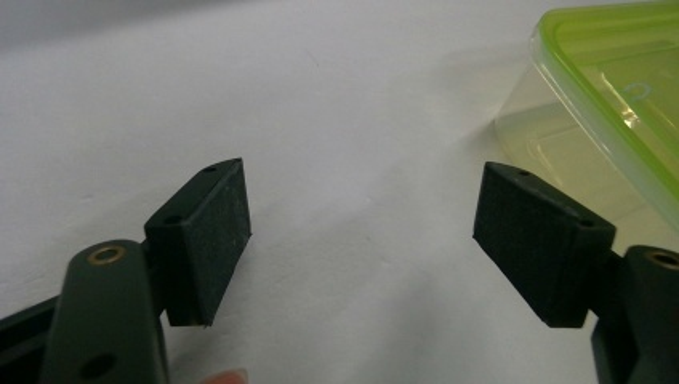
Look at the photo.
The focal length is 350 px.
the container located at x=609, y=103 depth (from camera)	4.5 inches
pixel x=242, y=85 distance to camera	5.7 inches
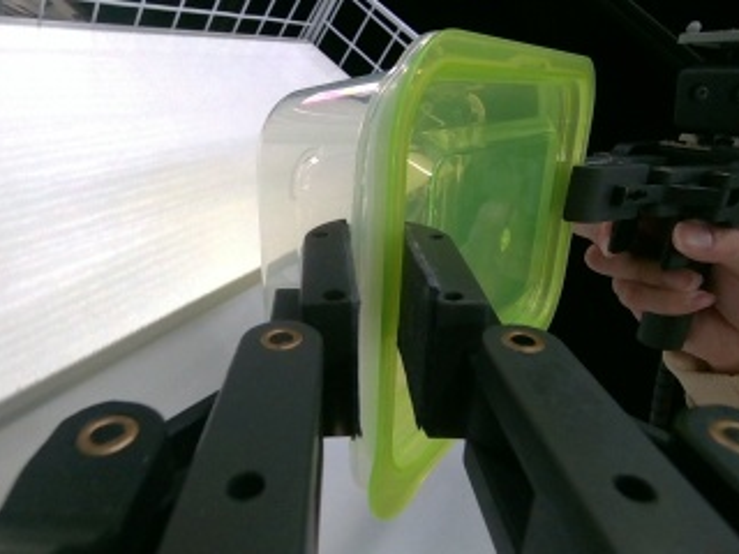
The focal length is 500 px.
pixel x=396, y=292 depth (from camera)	4.1 inches
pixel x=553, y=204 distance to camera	9.1 inches
